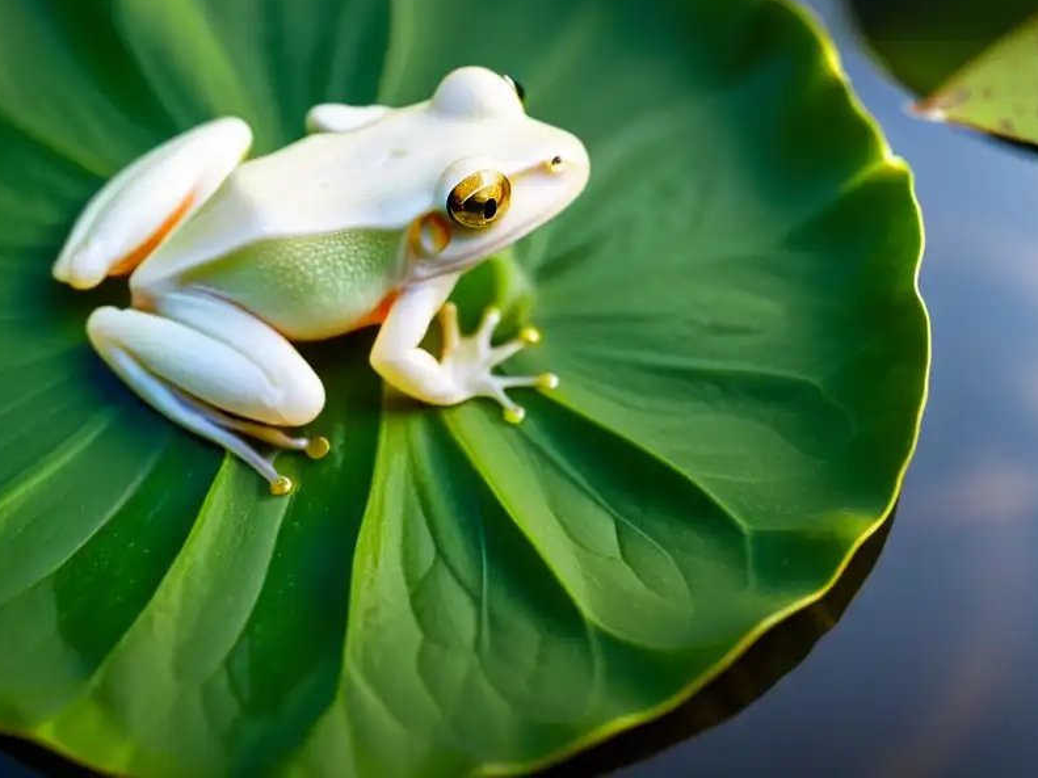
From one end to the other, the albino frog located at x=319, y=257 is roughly 0.041 metres.
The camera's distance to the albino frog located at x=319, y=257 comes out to 0.144 metres.
